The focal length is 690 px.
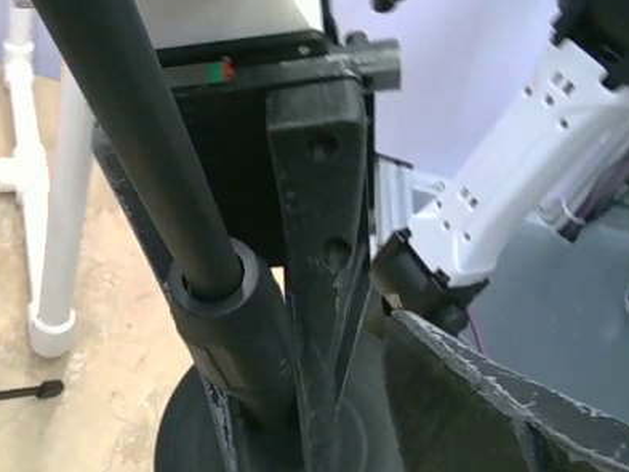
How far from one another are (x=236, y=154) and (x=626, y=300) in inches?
31.22

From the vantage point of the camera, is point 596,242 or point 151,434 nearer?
point 151,434

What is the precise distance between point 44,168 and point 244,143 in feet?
1.795

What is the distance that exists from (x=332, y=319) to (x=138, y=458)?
0.401 m

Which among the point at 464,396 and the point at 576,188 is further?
the point at 576,188

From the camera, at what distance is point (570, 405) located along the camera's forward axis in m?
0.102

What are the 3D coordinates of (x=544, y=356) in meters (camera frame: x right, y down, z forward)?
(0.235, 0.124, 0.760)

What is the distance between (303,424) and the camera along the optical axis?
0.196 meters

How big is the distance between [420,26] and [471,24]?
0.176ft

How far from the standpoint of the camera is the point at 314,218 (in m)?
0.174

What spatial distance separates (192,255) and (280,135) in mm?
44

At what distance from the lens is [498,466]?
0.094 m

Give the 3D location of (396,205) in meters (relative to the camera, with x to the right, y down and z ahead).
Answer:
(0.094, -0.037, 0.848)

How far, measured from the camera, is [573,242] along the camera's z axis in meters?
0.915

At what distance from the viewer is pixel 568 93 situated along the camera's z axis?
18.65 inches

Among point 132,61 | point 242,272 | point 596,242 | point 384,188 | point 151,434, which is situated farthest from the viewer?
point 596,242

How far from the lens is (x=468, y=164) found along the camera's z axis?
0.536m

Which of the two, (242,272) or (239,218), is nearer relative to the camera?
(242,272)

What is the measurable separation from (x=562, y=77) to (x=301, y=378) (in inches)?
14.10

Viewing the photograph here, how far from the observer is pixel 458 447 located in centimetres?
10.7

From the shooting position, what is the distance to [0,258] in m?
0.600

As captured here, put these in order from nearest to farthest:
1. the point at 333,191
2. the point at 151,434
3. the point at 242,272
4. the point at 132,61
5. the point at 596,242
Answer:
the point at 132,61
the point at 242,272
the point at 333,191
the point at 151,434
the point at 596,242

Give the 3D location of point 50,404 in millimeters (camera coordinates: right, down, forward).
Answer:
(-211, 135, 530)
